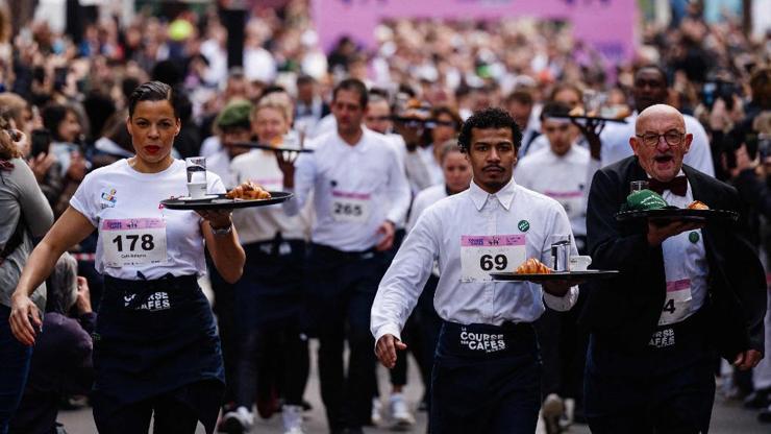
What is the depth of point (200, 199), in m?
12.910
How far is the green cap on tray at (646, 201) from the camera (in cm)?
1282.8
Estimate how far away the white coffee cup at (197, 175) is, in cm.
1318.0
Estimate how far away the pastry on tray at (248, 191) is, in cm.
1353.1
